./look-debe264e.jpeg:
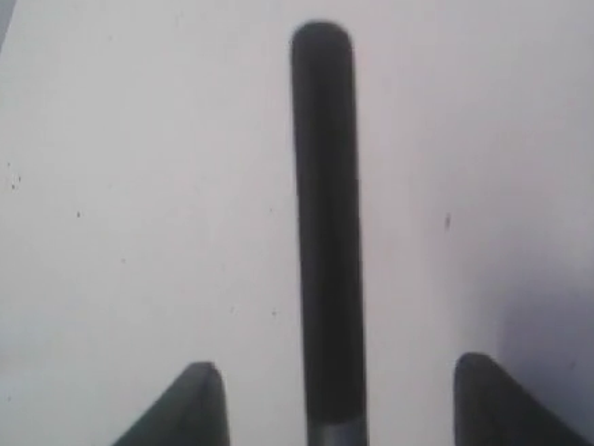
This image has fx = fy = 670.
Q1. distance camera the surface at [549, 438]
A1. 3.4 in.

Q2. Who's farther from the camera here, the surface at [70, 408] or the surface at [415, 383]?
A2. The surface at [70, 408].

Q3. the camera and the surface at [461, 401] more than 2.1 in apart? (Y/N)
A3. Y.

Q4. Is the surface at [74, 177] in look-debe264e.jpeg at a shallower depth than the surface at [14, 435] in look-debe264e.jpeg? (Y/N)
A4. Y.

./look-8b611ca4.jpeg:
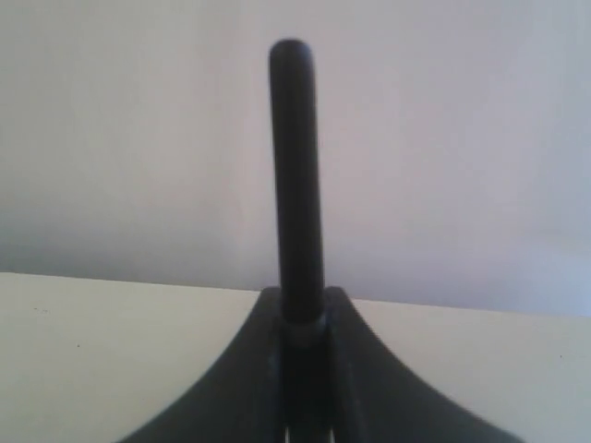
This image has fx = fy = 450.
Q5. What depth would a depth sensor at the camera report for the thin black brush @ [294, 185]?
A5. 3.5 in.

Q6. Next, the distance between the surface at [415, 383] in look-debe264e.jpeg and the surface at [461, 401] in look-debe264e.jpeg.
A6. 1.4 in.

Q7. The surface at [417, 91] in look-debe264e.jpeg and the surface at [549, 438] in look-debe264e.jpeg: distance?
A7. 3.0 in.

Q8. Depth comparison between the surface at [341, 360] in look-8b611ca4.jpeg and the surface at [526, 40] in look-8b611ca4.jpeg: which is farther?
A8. The surface at [526, 40] in look-8b611ca4.jpeg.

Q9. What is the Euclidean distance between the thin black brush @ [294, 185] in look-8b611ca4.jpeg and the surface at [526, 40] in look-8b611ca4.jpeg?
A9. 21.1 in.

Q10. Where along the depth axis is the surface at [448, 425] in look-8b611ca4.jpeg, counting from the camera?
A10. 2.4 in.

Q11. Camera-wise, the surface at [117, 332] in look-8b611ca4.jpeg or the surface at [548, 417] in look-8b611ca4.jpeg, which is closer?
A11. The surface at [548, 417] in look-8b611ca4.jpeg.

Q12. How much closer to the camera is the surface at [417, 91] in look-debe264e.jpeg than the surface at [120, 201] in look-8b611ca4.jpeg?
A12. 24.6 in.

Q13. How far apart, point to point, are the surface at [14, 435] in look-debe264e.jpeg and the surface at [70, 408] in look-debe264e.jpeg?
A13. 7.1 in.

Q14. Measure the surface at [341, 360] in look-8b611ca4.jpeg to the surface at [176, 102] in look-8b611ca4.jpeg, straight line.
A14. 24.4 in.

